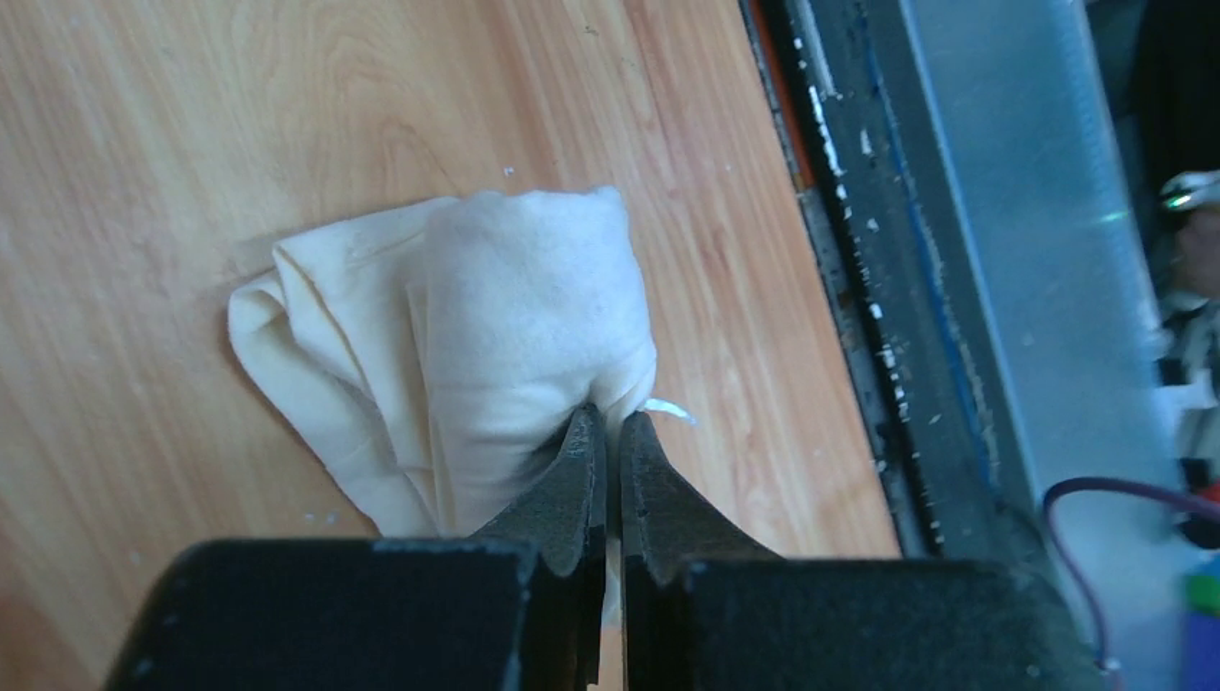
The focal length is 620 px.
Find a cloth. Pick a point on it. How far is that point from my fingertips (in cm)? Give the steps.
Where the fingertips would meet: pixel (615, 424), depth: about 14.9 cm
Cloth: pixel (442, 317), depth: about 12.5 cm
Ahead = object depth - fingertip depth = 12.5 - 14.9 = -2.4 cm
Right of the fingertips: about -3.5 cm
Down from the fingertips: about -2.4 cm
Distance = sqrt(ahead^2 + right^2 + down^2) = sqrt((-2.4)^2 + (-3.5)^2 + (-2.4)^2) = 4.9 cm
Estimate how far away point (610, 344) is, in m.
0.14
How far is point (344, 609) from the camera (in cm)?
3.2
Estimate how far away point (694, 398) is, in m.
0.21
